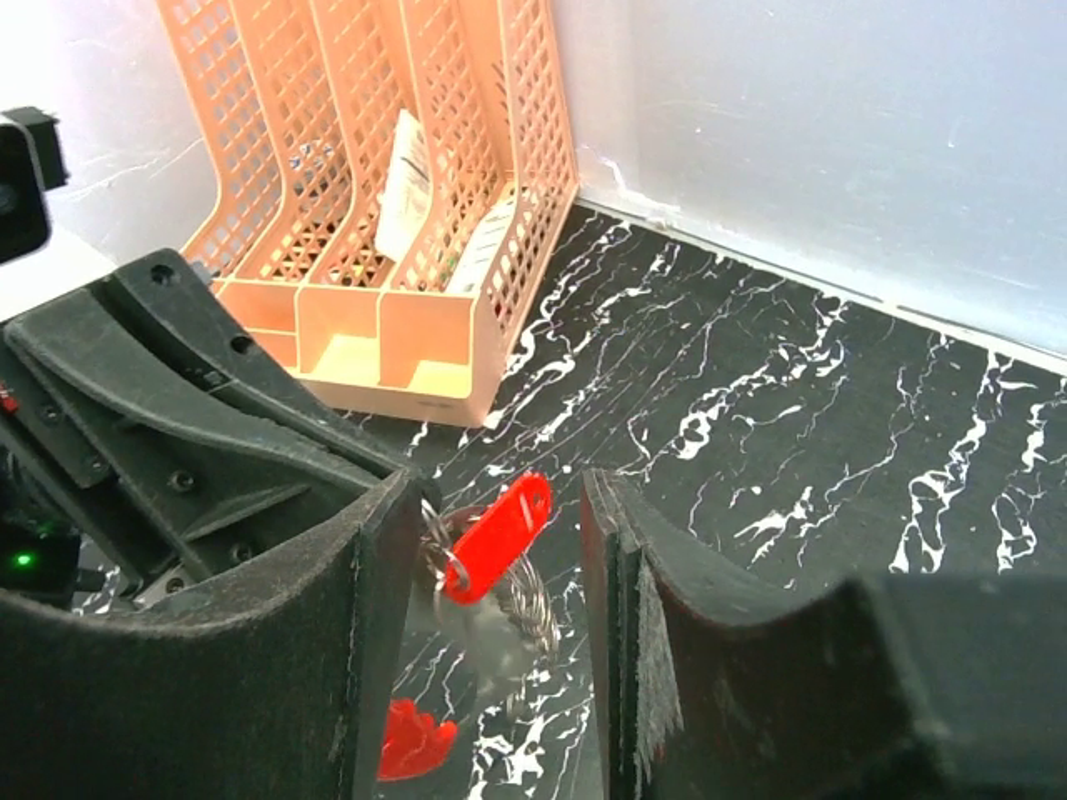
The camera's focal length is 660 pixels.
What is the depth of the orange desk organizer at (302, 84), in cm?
65.4
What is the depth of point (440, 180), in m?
0.594
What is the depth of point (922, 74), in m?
0.415
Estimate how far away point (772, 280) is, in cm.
56.4
